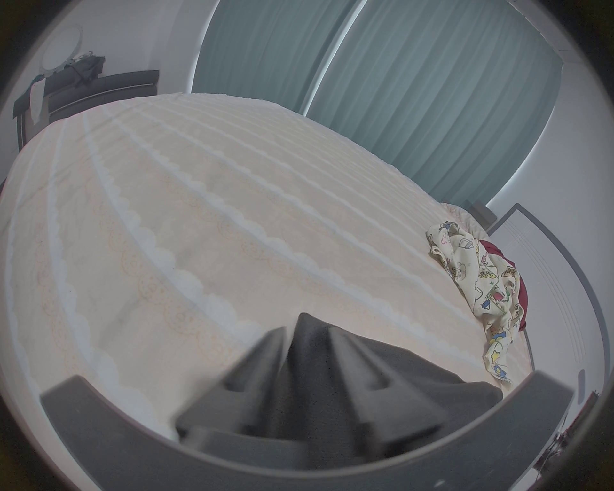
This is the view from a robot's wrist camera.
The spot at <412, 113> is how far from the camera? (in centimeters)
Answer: Estimated at 90.0 centimeters.
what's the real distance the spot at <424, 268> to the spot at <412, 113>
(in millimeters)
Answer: Around 1367 millimeters, point to point.
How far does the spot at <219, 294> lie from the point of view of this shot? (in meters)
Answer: I'd say 0.101 meters.
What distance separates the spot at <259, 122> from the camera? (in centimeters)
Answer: Around 41.7 centimeters.
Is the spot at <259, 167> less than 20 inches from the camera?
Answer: Yes.
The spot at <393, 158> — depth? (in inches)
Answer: Approximately 46.0 inches.
